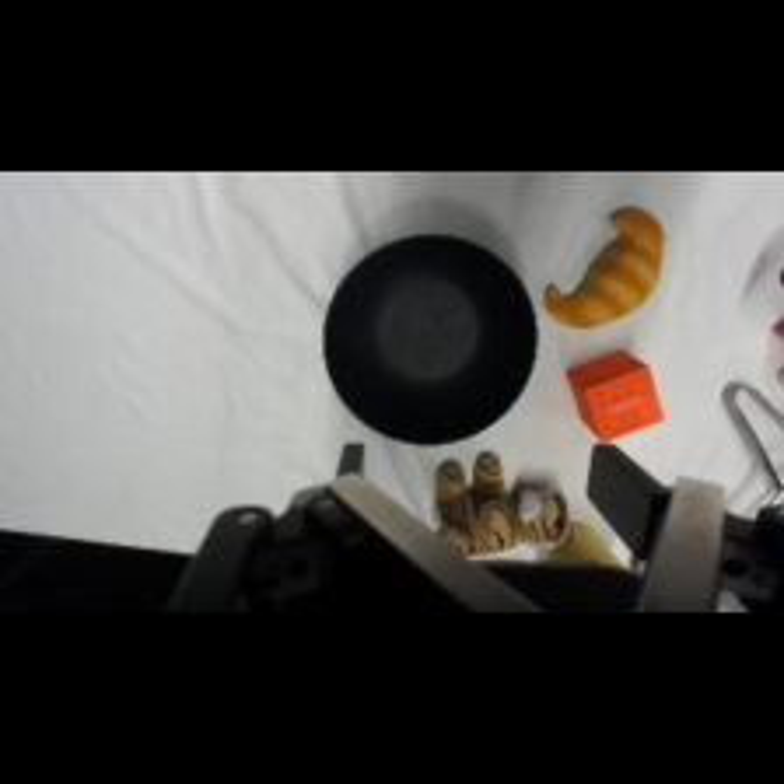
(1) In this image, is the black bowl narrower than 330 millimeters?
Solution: yes
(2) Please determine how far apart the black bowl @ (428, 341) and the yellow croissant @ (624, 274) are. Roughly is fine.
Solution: 174 millimeters
